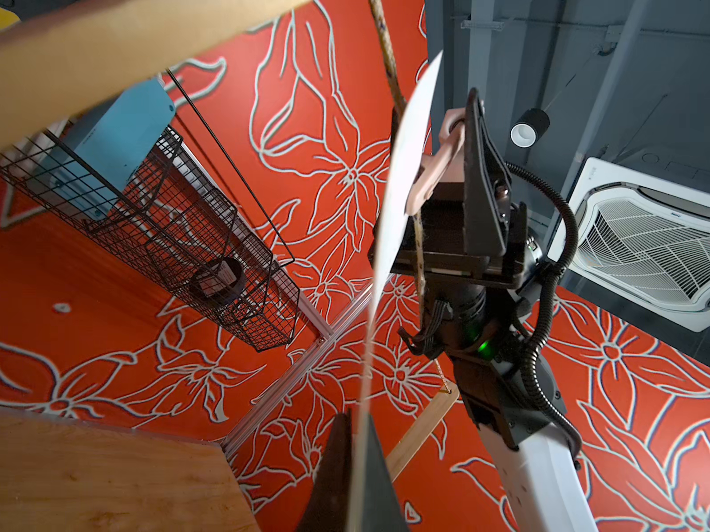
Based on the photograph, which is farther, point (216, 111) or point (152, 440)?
point (152, 440)

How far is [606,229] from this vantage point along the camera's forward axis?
1.871m

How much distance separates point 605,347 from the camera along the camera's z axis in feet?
2.455

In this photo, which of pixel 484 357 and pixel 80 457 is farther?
pixel 80 457

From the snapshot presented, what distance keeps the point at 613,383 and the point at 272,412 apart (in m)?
0.872

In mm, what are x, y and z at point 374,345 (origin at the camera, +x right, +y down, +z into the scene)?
(60, 225, 913)

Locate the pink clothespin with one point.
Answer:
(432, 172)

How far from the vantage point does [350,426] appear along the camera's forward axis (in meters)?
0.087

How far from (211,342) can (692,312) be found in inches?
101.98

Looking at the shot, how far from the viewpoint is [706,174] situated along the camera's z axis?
1.515 metres

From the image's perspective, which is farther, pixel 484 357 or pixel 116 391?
pixel 116 391

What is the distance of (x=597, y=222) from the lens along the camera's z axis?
188.9cm

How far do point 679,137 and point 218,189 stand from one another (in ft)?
8.138

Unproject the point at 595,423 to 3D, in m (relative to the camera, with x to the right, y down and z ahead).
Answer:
(0.538, 0.330, 0.681)

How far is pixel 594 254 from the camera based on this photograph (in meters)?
2.039

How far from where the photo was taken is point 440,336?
24.8 cm

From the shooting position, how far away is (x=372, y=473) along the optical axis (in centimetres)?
7.0

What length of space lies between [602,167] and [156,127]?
7.050ft
